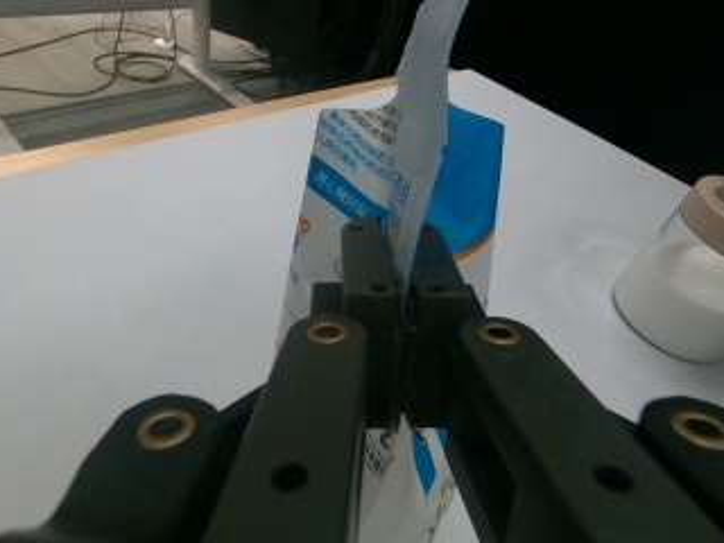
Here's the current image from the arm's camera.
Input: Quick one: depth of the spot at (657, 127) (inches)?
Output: Depth: 42.6 inches.
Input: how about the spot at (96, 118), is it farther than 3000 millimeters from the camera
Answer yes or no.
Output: no
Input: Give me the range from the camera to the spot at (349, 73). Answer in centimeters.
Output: 183.8 centimeters, roughly.
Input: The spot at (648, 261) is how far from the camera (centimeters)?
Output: It's about 31.9 centimeters away.
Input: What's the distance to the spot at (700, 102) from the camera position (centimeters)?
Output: It's about 100.3 centimeters away.
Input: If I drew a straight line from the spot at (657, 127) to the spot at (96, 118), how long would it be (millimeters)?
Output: That's roughly 1602 millimeters.
